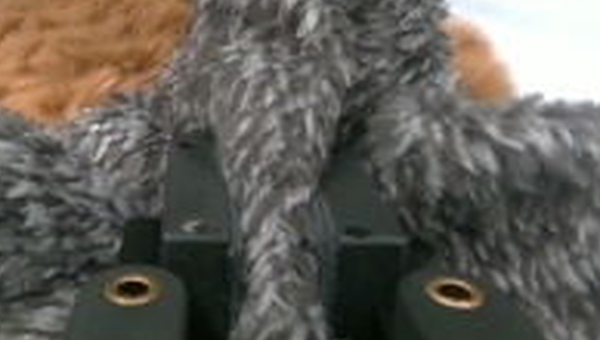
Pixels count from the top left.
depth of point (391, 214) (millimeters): 82
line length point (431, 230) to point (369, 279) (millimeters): 22
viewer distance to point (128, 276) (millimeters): 70
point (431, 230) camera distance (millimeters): 97
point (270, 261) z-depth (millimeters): 78
